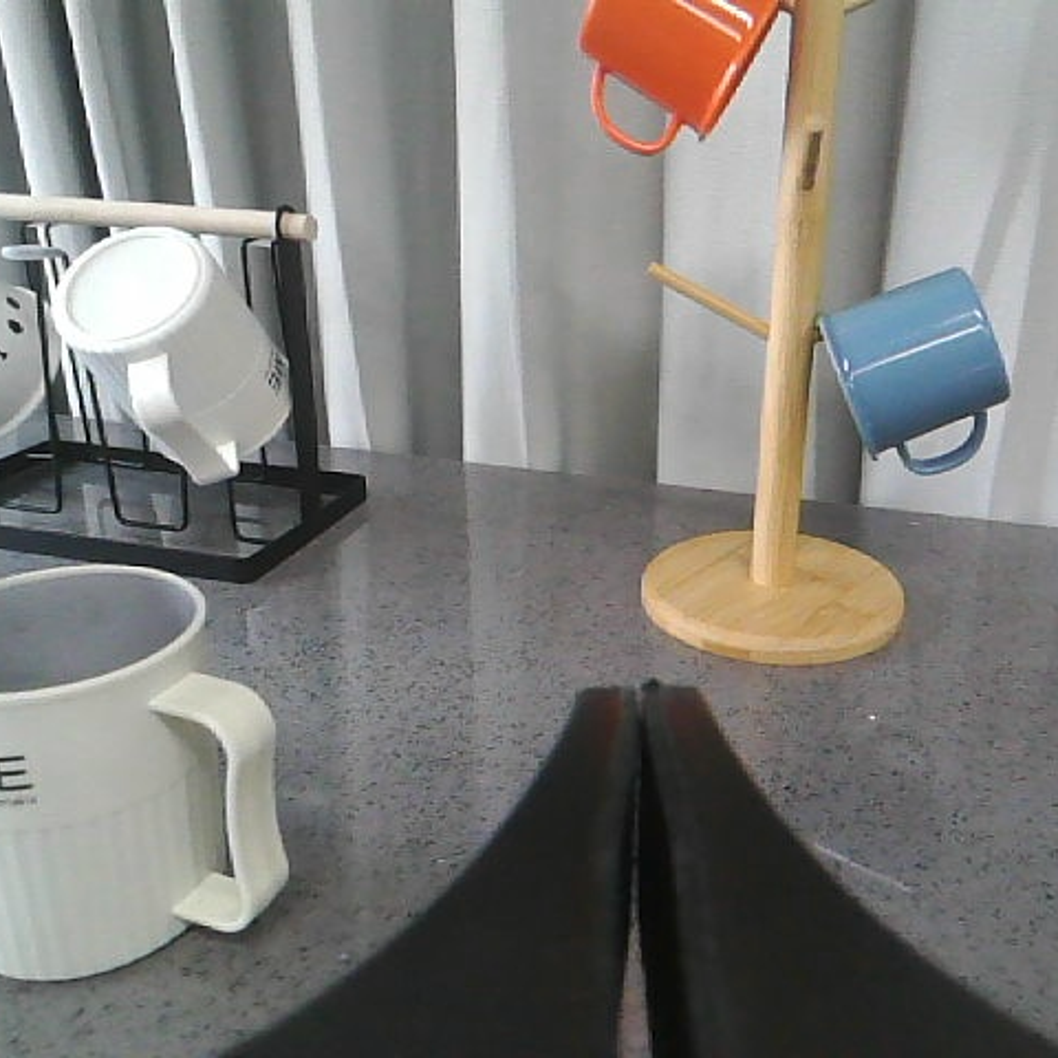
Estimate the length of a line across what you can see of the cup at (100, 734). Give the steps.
Physical size ~ 12.1 cm
Edges: (86, 567), (120, 963)
Apparent size = sqrt((120 - 86)**2 + (963 - 567)**2) = 397 px
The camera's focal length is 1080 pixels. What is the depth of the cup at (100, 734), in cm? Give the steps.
Distance from the camera = focal length * physical size / apparent size = 1080 * 12.1 / 397 = 32.9 cm
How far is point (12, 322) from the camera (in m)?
0.568
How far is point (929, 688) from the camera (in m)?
0.482
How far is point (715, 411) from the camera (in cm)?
69.5
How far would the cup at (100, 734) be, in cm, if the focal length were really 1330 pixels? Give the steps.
Distance from the camera = focal length * physical size / apparent size = 1330 * 12.1 / 397 = 40.5 cm
